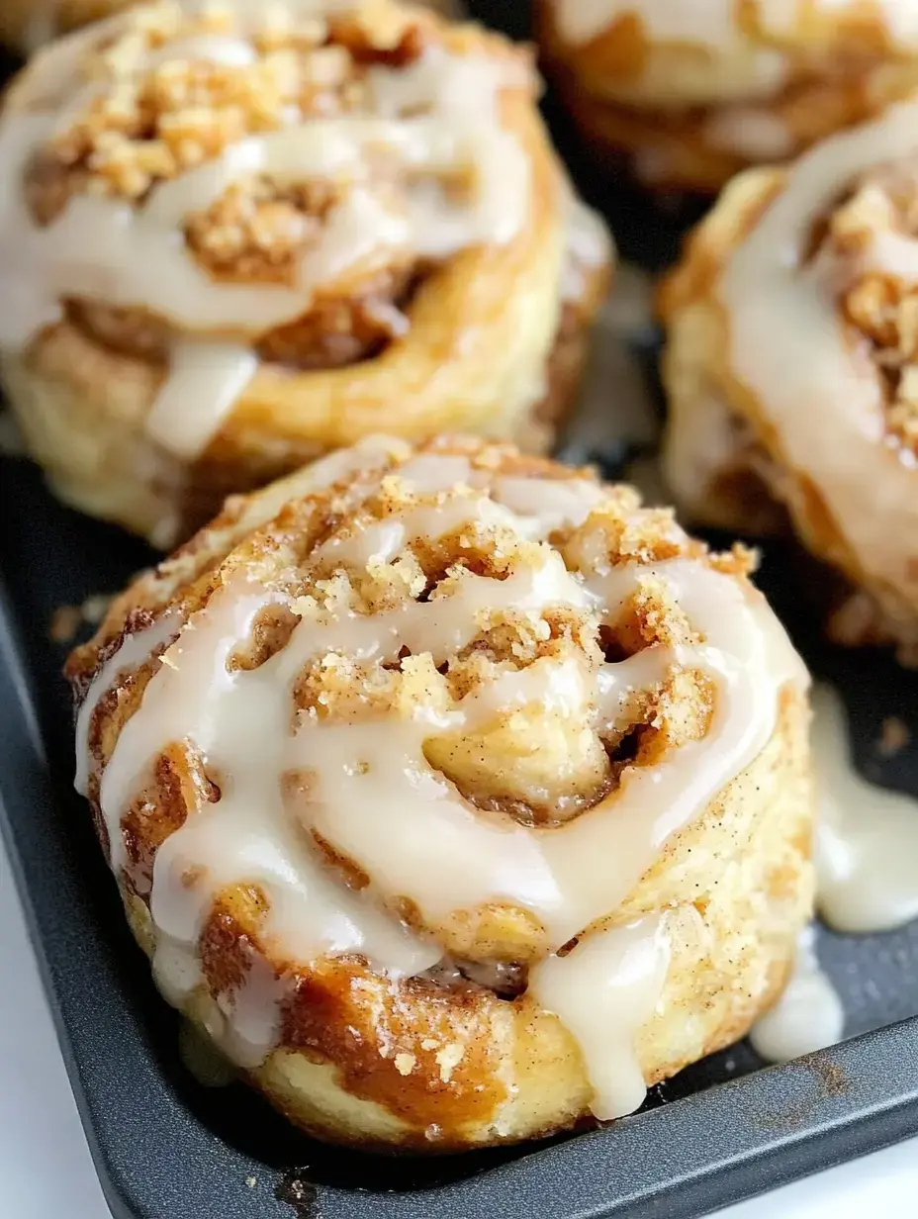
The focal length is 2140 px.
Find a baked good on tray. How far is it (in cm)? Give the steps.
Location: (451, 792)
Edges: (98, 639), (792, 938)
Apparent span = √((792 − 98)² + (938 − 639)²) = 756 px
True span ≈ 8.2 cm
Distance from the camera = focal length × true span ÷ apparent span = 2140 × 8.2 ÷ 756 = 23.2 cm
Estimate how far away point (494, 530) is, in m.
0.243
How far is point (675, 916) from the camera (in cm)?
23.4
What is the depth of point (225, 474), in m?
0.291
